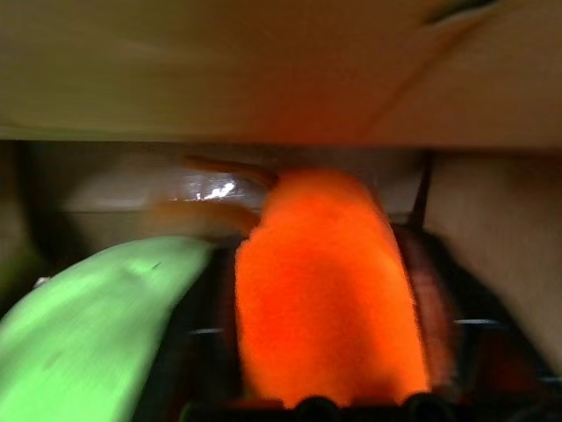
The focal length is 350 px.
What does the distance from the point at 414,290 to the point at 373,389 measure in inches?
0.96

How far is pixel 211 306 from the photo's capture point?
0.07 metres

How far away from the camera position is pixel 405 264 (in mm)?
82

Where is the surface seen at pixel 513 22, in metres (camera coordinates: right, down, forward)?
(0.038, -0.031, 0.055)

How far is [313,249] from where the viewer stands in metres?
0.08

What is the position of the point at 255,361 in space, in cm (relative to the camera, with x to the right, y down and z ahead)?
(-0.4, 3.0, 6.8)

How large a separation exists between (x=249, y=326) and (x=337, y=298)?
0.062 feet

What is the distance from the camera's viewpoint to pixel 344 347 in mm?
67

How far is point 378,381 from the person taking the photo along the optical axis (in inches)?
2.52

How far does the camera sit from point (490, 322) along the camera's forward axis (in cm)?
6.5

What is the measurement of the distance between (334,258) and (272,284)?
0.01 metres

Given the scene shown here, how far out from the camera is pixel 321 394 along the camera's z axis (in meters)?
0.06

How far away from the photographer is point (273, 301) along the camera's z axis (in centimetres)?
7.2

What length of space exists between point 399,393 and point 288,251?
35 mm

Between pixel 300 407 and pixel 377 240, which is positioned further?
pixel 377 240

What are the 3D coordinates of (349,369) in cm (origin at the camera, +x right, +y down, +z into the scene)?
(1.4, 3.0, 6.5)

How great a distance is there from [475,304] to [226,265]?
55 mm

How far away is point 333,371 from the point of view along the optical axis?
0.214 feet

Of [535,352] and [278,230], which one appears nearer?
[535,352]
